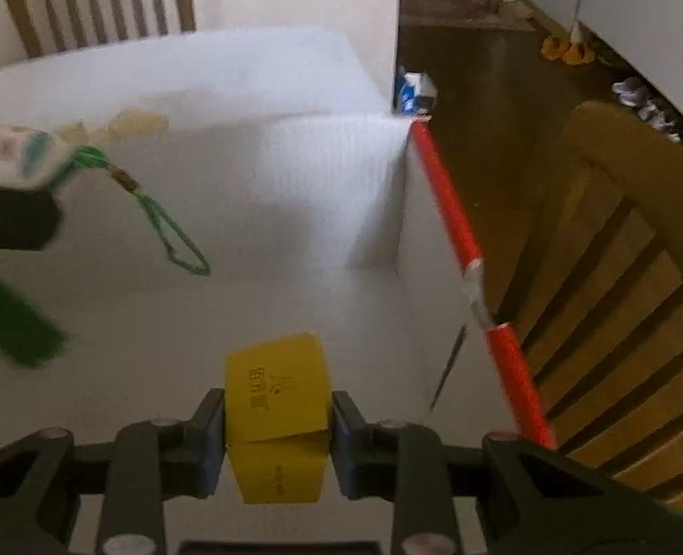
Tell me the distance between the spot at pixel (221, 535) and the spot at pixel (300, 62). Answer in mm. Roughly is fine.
445
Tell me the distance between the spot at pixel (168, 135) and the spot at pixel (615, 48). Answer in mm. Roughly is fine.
2346
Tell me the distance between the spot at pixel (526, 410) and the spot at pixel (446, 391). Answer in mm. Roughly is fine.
84
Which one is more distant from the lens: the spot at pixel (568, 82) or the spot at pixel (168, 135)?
spot at pixel (568, 82)
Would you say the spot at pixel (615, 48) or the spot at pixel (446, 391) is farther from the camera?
spot at pixel (615, 48)
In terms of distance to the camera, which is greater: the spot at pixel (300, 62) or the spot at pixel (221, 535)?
spot at pixel (300, 62)
